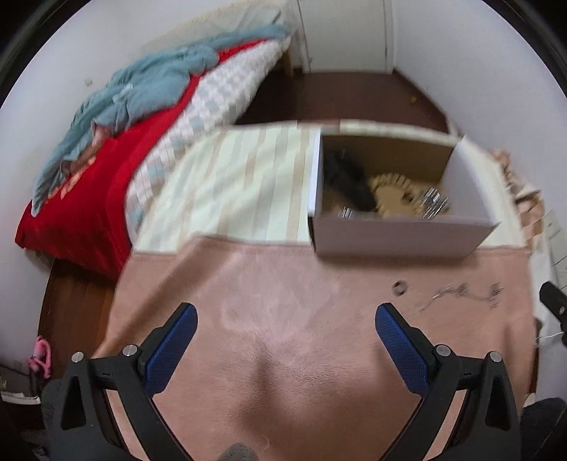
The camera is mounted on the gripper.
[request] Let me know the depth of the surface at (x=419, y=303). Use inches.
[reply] It's 6.9in away.
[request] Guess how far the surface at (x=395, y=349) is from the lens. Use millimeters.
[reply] I'd estimate 82mm.
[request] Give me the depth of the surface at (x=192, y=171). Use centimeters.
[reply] Estimated at 32.8cm.
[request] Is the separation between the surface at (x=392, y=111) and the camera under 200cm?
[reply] yes
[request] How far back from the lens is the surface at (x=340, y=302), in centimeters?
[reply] 19.2cm, roughly.
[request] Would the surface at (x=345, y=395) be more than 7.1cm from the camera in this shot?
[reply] yes
